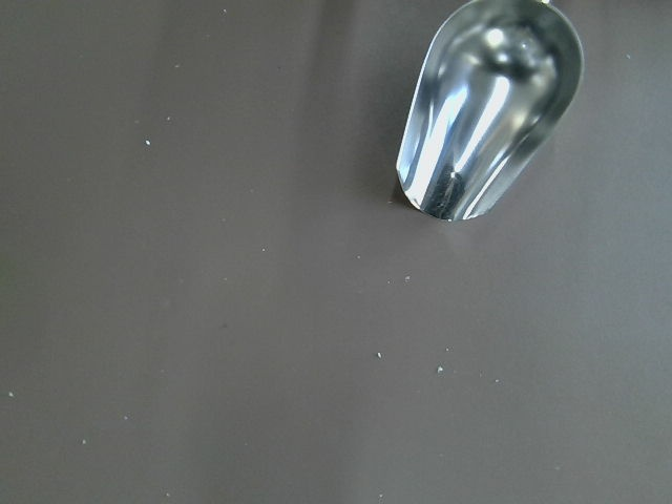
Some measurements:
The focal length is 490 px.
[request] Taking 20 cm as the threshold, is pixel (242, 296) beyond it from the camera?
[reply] Yes.
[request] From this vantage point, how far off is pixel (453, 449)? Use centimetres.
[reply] Approximately 31.0 cm.
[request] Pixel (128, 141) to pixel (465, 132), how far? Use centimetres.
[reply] Approximately 24.3 cm.
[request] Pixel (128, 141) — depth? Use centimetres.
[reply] Approximately 35.9 cm.
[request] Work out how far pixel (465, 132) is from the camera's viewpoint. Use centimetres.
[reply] Approximately 32.3 cm.
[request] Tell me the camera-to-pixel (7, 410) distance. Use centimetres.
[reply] Approximately 33.1 cm.
